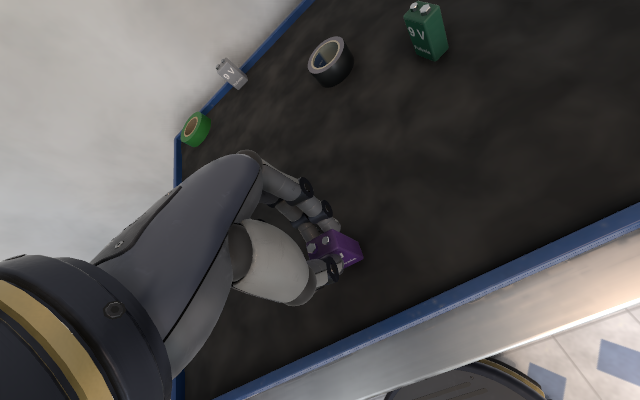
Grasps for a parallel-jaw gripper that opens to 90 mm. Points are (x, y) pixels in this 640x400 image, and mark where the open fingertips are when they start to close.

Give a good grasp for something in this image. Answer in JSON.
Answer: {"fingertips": [[311, 87], [358, 44]]}

